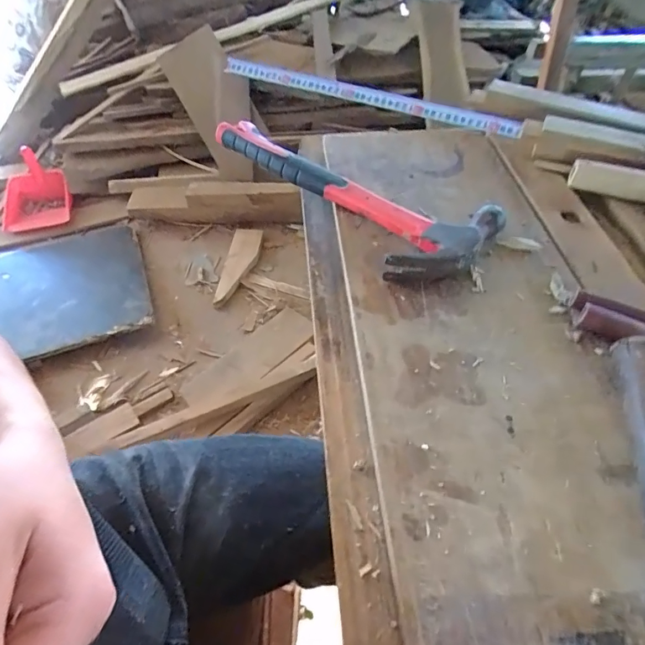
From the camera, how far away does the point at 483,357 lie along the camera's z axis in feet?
1.097

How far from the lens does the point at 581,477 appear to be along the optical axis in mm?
279

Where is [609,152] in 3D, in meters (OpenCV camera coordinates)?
(0.315, -0.186, 0.483)

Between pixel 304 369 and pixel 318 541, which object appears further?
pixel 304 369

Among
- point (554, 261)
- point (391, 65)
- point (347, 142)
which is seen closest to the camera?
point (554, 261)

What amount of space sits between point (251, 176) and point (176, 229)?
15.51 inches

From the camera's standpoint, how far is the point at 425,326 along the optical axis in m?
0.354

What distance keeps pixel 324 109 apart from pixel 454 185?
67.53 inches

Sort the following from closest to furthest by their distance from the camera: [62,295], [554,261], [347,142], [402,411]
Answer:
[402,411] < [554,261] < [347,142] < [62,295]

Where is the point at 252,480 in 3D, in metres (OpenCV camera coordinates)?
(-0.073, 0.164, 0.457)

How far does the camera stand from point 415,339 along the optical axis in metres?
0.345

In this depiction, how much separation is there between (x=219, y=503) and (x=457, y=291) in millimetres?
304

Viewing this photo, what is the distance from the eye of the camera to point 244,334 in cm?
146.1

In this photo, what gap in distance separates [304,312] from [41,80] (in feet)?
6.454

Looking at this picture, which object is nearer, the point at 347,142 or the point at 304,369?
the point at 347,142

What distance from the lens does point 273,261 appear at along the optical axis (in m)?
1.723

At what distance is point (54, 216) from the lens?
1854 mm

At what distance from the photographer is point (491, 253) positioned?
1.341 ft

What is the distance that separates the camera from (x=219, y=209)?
181.1 centimetres

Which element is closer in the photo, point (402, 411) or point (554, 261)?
point (402, 411)

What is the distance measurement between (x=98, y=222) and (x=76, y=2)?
4.069 ft

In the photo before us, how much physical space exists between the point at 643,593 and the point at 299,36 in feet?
8.439

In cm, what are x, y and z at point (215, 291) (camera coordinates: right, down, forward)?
(-39.2, -11.4, 161.1)
